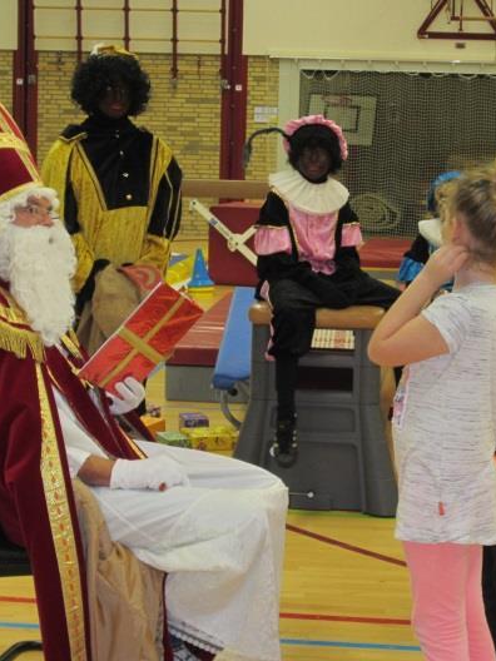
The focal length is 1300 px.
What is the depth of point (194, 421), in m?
6.652
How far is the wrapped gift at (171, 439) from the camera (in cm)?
623.4
